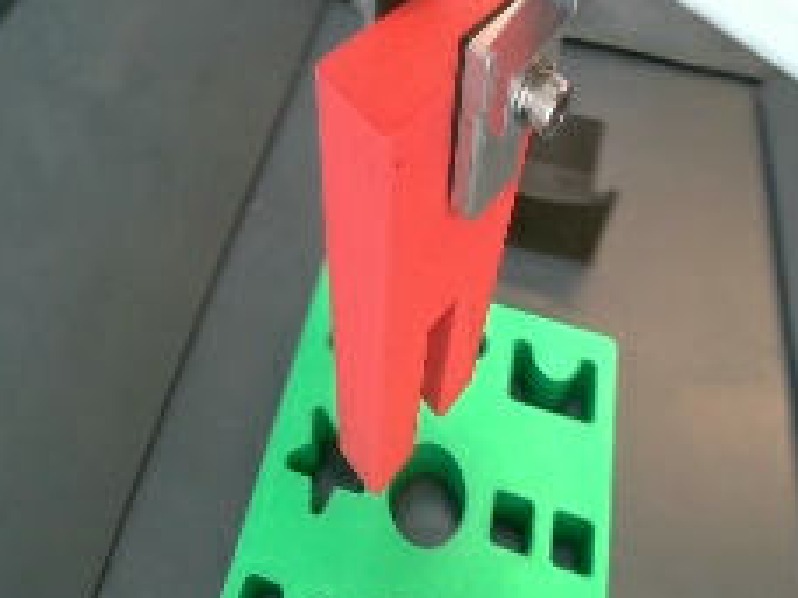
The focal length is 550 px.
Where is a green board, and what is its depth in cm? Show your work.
Location: (323, 571)
Endpoints: (257, 480), (610, 536)
Apparent size = √((610 − 257)² + (536 − 480)²) = 357 px
Physical size ≈ 23.2 cm
Depth = focal length × physical size ÷ apparent size = 550 × 23.2 ÷ 357 = 35.7 cm
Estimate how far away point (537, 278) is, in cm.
49.5
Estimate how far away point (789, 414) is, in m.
0.438
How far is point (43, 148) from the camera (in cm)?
39.9
